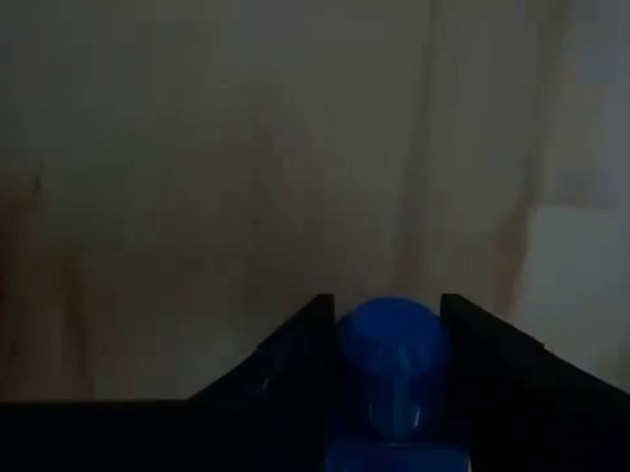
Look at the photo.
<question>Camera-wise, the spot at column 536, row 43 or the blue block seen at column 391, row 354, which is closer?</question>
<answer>the blue block seen at column 391, row 354</answer>
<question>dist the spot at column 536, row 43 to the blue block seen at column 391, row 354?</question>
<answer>roughly 106 mm</answer>
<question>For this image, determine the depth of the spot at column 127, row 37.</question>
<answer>roughly 107 mm</answer>
